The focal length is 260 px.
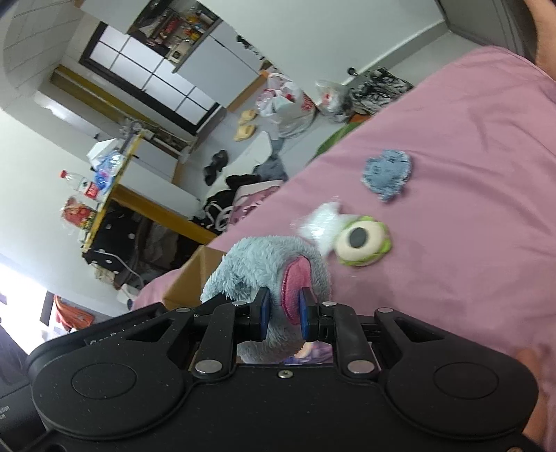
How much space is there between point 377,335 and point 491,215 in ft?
0.646

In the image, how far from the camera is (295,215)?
389mm

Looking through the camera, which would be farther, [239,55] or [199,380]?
[239,55]

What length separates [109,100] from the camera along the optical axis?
2257mm

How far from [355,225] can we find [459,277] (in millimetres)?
128

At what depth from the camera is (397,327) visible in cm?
7.7

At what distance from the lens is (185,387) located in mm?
48

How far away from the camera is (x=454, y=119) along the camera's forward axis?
0.244 m

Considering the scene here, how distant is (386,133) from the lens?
0.319 meters

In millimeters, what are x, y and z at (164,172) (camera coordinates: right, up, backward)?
(-1301, 619, -2546)

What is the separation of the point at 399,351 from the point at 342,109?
118.0 centimetres

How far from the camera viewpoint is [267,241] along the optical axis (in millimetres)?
154

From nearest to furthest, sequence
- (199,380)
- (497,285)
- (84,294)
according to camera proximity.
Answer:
(199,380)
(497,285)
(84,294)

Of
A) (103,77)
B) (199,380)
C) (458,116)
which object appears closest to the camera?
(199,380)

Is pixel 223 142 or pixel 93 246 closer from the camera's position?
pixel 93 246

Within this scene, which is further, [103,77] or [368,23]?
[103,77]

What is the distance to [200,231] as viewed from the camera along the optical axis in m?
1.178

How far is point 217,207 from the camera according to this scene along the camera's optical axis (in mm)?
1321

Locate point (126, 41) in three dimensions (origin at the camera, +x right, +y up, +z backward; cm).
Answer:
(-171.1, 203.0, -183.4)

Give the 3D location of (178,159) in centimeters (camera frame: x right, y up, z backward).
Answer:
(-126.1, 83.8, -281.1)

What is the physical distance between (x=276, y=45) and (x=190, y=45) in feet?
4.612

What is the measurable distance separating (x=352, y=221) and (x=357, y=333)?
0.767 ft

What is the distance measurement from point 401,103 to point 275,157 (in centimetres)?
112.3
